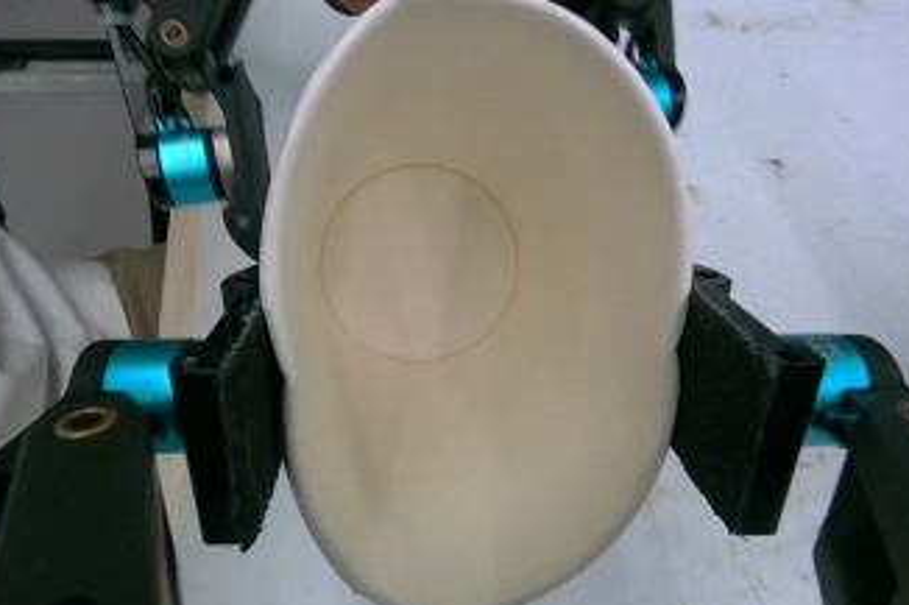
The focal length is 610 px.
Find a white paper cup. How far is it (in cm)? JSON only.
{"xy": [472, 305], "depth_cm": 13.4}
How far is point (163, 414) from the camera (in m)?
0.08
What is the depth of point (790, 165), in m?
0.28
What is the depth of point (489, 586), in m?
0.10
